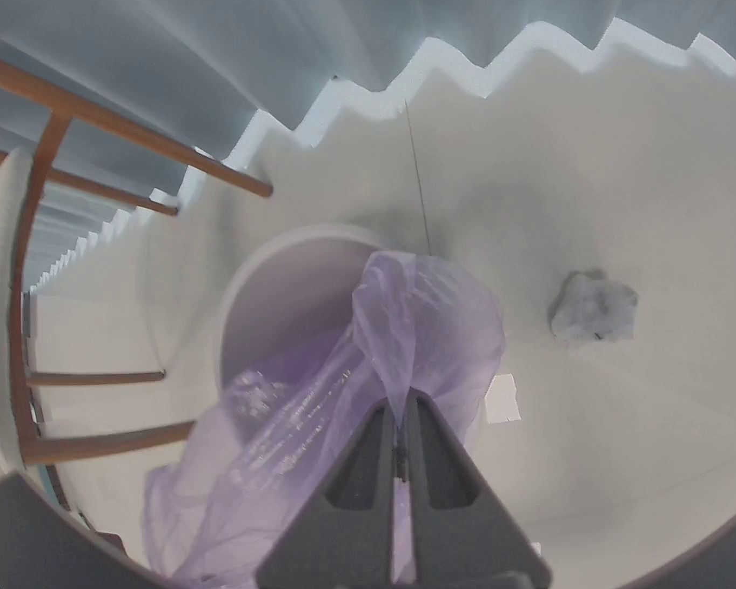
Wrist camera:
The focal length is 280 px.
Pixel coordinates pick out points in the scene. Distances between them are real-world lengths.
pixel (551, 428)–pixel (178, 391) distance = 80.7 cm
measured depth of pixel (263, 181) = 52.8 cm
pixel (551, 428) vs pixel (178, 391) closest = Pixel (551, 428)
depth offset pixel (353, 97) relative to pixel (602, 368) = 14.6 cm
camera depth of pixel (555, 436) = 32.7 cm
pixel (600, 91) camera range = 30.2 cm
